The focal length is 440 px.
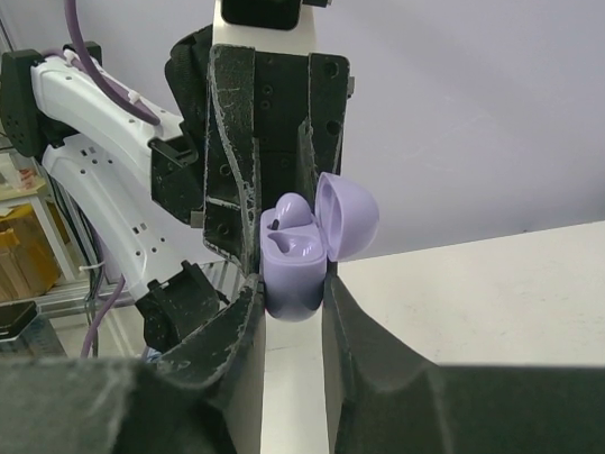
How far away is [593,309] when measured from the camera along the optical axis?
553mm

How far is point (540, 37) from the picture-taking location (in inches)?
27.52

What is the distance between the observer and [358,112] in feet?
2.44

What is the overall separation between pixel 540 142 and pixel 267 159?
70.5 centimetres

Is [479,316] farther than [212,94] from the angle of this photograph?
Yes

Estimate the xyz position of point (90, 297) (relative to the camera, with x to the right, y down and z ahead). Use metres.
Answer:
(-0.390, 0.129, 0.796)

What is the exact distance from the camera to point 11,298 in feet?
2.73

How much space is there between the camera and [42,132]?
1.501 feet

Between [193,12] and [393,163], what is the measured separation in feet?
1.35

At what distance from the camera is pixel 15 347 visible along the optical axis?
71.8cm

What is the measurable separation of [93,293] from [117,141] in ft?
1.65

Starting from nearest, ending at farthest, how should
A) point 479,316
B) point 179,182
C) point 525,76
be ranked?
point 179,182, point 479,316, point 525,76

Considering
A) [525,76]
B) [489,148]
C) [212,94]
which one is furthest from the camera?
[489,148]

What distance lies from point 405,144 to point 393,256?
19.8 centimetres

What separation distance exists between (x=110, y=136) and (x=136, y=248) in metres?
0.14

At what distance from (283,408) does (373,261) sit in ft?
1.10

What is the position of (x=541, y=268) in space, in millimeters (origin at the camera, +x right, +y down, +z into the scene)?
(359, 62, 654)

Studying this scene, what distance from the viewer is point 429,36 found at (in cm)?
69.6

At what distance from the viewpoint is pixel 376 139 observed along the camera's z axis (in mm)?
764

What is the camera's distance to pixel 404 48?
70.4 cm

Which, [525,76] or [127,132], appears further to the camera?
[525,76]

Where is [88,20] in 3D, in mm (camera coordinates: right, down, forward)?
(-334, -320, 674)

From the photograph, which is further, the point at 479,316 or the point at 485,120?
the point at 485,120
